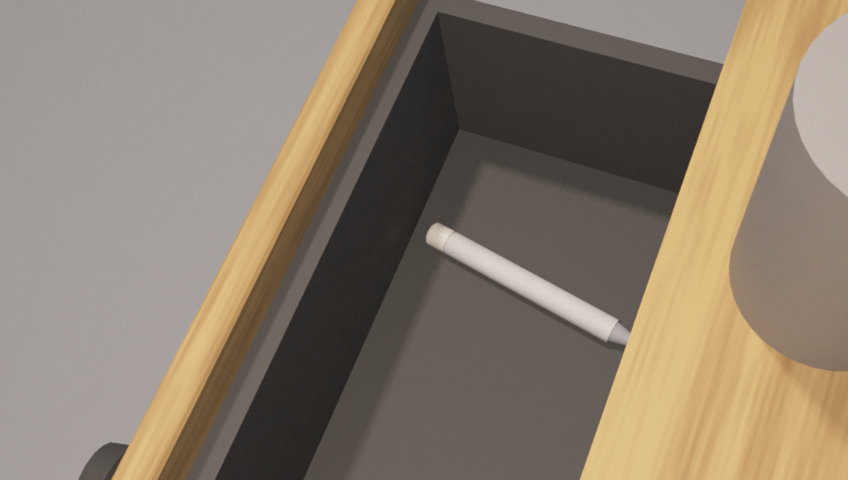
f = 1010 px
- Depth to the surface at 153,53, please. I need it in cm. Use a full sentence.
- From where the picture was taken, the surface at 153,53 is about 77.0cm away.
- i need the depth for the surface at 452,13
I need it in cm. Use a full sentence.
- The distance between the lens and the surface at 452,13 is 34.2cm.
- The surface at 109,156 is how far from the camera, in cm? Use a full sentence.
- The depth at the surface at 109,156 is 73.6cm.
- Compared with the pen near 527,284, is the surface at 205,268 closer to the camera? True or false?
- false
